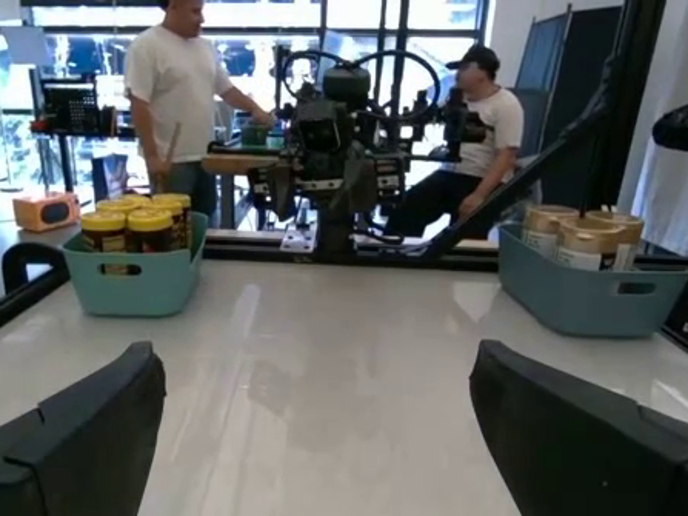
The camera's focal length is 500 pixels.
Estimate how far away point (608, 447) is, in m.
0.067
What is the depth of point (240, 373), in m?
0.401
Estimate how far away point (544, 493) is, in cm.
8.1
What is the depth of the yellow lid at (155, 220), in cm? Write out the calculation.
True size ≈ 4.7 cm
Edges: (128, 220), (171, 220)
Size in the image = 171 - 128 = 43 px
Distance from the camera = focal length · true size / size in the image = 500 · 4.7 / 43 = 54.7 cm
